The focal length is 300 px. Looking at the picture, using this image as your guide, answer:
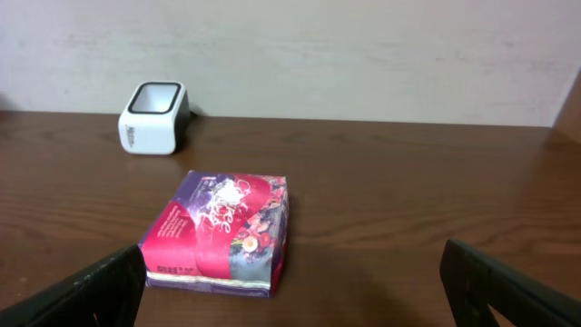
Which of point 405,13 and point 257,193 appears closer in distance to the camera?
point 257,193

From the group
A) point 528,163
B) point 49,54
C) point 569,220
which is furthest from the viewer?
point 49,54

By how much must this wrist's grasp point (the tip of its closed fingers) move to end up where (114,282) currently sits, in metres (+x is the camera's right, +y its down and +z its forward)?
(-0.046, -0.003, -0.018)

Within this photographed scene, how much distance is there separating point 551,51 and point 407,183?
393 millimetres

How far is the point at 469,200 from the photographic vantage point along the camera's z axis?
1.240ft

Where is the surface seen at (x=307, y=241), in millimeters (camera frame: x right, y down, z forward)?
(21, 85, 317)

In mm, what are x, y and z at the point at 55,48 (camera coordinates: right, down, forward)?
(-429, -210, 539)

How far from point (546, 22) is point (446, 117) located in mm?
212

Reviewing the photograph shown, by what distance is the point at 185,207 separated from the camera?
0.273 metres

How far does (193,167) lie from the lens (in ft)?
1.434

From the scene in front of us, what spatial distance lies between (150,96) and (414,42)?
46.4 cm

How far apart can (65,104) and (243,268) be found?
0.591m

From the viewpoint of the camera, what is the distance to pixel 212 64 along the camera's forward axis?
1.788 feet

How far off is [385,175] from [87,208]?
39.3cm

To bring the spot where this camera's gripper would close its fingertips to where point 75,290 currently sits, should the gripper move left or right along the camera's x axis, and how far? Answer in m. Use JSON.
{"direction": "left", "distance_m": 0.049}

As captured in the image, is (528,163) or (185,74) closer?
(528,163)

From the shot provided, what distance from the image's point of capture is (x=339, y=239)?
1.044 ft

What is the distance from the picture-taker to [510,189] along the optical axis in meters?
0.401

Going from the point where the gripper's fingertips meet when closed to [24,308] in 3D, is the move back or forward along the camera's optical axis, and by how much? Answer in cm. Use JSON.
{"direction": "back", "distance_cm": 3.3}

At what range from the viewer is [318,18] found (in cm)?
50.2

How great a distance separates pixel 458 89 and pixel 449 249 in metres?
0.566

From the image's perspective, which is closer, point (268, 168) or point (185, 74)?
point (268, 168)

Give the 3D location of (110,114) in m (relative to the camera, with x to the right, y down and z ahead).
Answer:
(-0.365, -0.097, 0.601)

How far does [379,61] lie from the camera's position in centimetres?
53.4

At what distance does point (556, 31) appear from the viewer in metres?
0.502

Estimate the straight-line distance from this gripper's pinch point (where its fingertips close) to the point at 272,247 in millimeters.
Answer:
145

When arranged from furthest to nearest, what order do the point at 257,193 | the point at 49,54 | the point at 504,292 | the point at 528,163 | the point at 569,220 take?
the point at 49,54 → the point at 528,163 → the point at 569,220 → the point at 257,193 → the point at 504,292
